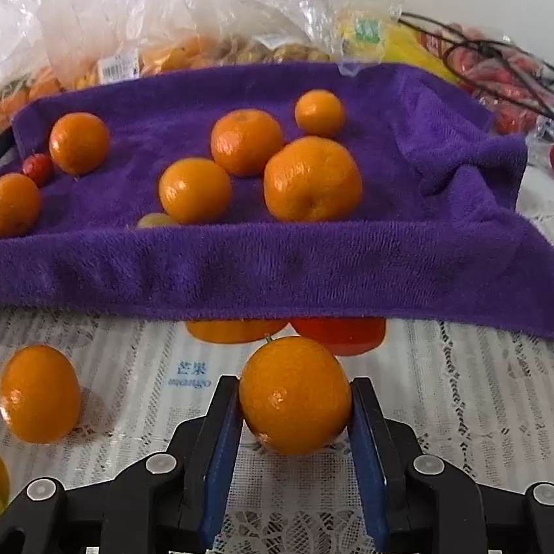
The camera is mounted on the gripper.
the purple towel located at column 234, row 266 distance from viewpoint (centimeters) = 14.5
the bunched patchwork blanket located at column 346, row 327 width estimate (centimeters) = Not in this picture
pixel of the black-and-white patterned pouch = No black-and-white patterned pouch in this image
